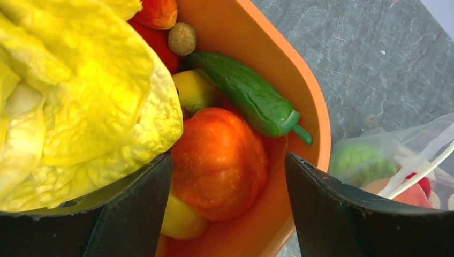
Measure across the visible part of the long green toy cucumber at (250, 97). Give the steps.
True span ≈ 2.9 cm
Edge pixels: (240, 110), (265, 79)
Span in the image = √((265 − 240)² + (110 − 79)²) = 40 px
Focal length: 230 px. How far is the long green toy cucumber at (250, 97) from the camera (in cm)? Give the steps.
Distance = focal length × true span / span in the image = 230 × 2.9 / 40 = 16.7 cm
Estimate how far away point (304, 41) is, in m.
0.35
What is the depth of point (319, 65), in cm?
35.3
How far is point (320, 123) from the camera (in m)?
0.15
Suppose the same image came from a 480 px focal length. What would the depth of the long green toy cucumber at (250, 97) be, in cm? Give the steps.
Distance = focal length × true span / span in the image = 480 × 2.9 / 40 = 34.8 cm
